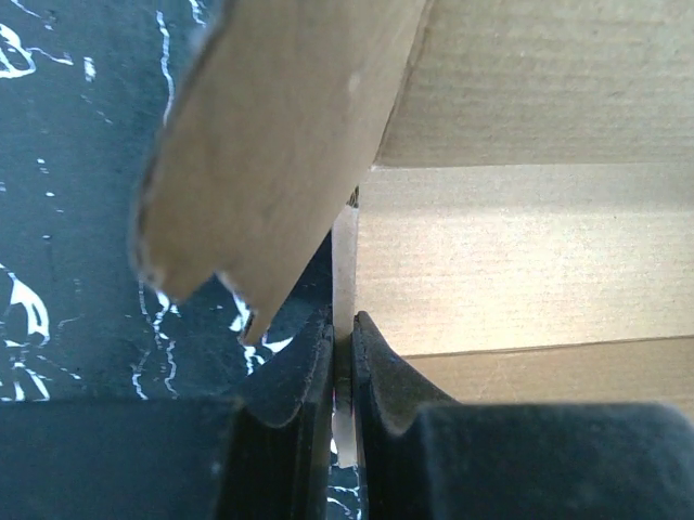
Measure pixel column 41, row 273 to pixel column 439, row 41, straight line. [cm] Answer in JSON.

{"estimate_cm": 17.7}

what depth is pixel column 41, row 273 at
[cm] Answer in JSON.

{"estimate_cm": 18.8}

is pixel column 547, row 420 more distant from the lens than pixel column 26, row 373
Answer in JSON.

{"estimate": false}

So how far is pixel column 26, row 373 from pixel column 527, row 342? [cm] Answer in JSON.

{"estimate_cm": 21.8}

Would you say pixel column 527, row 342 sits under 40 centimeters away from the camera? Answer in JSON.

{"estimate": true}

